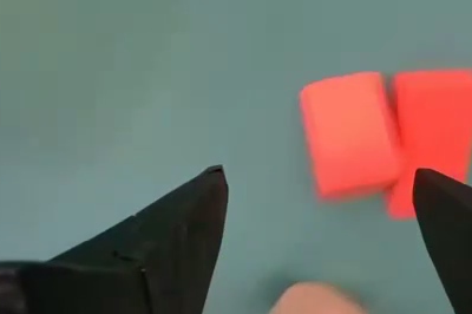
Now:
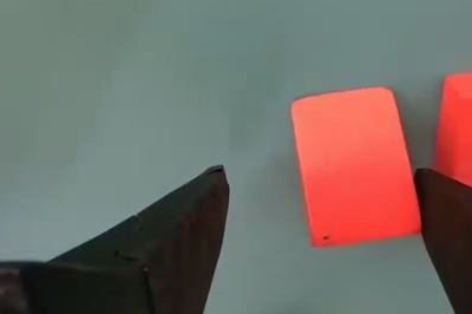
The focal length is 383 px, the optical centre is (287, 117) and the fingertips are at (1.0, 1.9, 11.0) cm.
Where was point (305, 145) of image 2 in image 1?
[314, 123]
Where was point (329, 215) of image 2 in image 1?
[334, 181]
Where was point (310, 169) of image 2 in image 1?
[318, 143]
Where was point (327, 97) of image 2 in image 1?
[332, 81]
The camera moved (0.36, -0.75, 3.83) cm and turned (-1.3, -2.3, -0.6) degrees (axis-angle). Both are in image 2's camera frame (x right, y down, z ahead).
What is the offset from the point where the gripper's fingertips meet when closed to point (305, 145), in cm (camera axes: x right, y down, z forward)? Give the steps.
Match in image 1: (314, 123)
Lens distortion: small
Corrected for the turn = (314, 123) rotated by (1.3, 2.3, 0.6) degrees = (329, 115)
Shift in y = 115 − 145 = -30 px
Pixels from centre = 115 − 117 = -2 px
Depth = (focal length × move down − pixels from centre × move ahead) ÷ shift = (383 × (-0.75) − (-2) × 3.83) ÷ (-30) = (-287.25 − (-7.66)) ÷ (-30) = -279.59 ÷ (-30) = 9.3 cm
Right of the camera = (x − centre x) × depth ÷ focal length = (305 − 287) × 9.3 ÷ 383 = 0.4 cm
Down from the camera = (y − centre y) × depth ÷ focal length = (145 − 117) × 9.3 ÷ 383 = 0.7 cm
Offset = (right, down, depth) − fingertips = (0.4, 0.7, 9.3) − (1.0, 1.9, 11.0) = (-0.6, -1.2, -1.7) cm
Between the fingers? maybe
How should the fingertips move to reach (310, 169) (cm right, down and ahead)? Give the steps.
Match in image 1: (318, 143)
Lens distortion: small
Corrected for the turn = (318, 143) rotated by (1.3, 2.3, 0.6) degrees = (333, 135)
Shift in y = 135 − 169 = -34 px
Pixels from centre = 135 − 117 = 18 px
Depth = (focal length × move down − pixels from centre × move ahead) ÷ shift = (383 × (-0.75) − 18 × 3.83) ÷ (-34) = (-287.25 − 68.94) ÷ (-34) = -356.19 ÷ (-34) = 10.5 cm
Right of the camera = (x − centre x) × depth ÷ focal length = (310 − 287) × 10.5 ÷ 383 = 0.6 cm
Down from the camera = (y − centre y) × depth ÷ focal length = (169 − 117) × 10.5 ÷ 383 = 1.4 cm
Offset = (right, down, depth) − fingertips = (0.6, 1.4, 10.5) − (1.0, 1.9, 11.0) = (-0.4, -0.5, -0.5) cm
Between the fingers? yes
